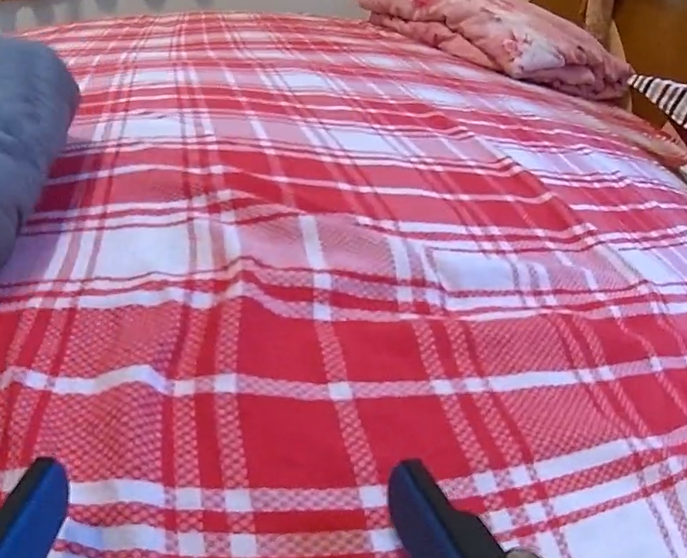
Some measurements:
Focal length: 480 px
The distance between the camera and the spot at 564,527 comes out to 12.9 cm.
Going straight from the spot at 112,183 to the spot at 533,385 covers 25.2 cm.
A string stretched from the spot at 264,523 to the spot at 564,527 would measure 9.9 cm.
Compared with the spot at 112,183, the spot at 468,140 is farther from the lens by 16.0 cm.
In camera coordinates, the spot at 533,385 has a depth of 17.9 cm.
